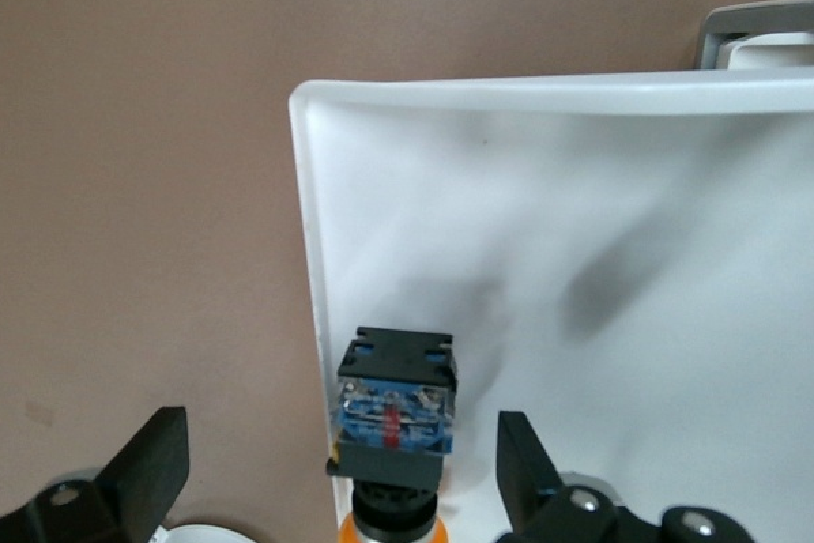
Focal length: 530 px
Could you estimate how far the small push button seen at <394, 414> is from the fingertips of the gripper?
15 millimetres.
